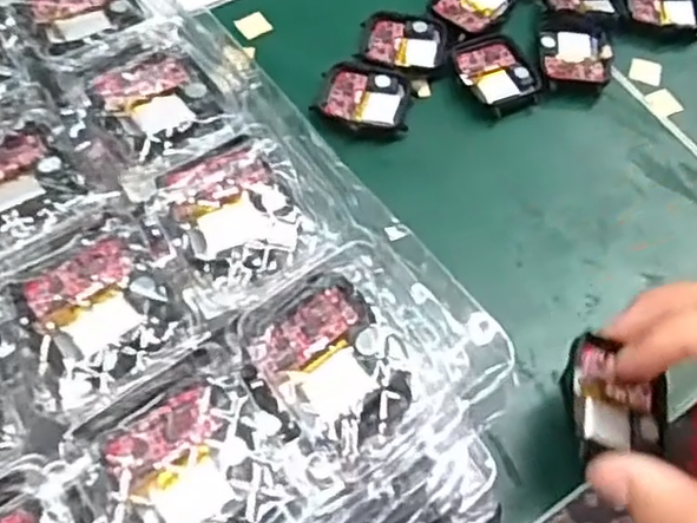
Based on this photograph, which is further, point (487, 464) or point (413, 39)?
point (413, 39)

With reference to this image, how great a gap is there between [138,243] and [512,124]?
8.40 inches

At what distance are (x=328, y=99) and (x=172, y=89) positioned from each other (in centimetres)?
12.3

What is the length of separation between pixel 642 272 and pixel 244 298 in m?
0.20

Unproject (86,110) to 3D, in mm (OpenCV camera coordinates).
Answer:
(-86, -51, 252)

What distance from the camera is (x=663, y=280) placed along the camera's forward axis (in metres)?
0.34

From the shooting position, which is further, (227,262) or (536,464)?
(536,464)

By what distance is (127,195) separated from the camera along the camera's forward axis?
9.25 inches

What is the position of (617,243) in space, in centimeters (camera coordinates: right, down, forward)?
(12.4, -0.9, 34.7)

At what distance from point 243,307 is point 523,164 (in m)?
0.20

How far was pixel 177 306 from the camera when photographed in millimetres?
218

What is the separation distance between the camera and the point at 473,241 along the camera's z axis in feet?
1.15

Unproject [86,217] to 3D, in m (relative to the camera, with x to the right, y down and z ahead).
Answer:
(-0.078, -0.014, 0.232)

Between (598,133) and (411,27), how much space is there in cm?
11.2

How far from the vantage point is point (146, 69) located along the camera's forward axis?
261 millimetres

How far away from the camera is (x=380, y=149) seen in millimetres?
366

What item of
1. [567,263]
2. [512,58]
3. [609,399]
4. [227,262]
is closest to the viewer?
[227,262]

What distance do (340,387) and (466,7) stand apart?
260 mm

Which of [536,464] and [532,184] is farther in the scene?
[532,184]

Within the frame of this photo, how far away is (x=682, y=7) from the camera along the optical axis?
1.309ft

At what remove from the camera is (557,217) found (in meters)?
0.35

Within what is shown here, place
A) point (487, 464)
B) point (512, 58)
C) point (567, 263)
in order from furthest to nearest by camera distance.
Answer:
point (512, 58) → point (567, 263) → point (487, 464)

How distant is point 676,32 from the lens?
395mm
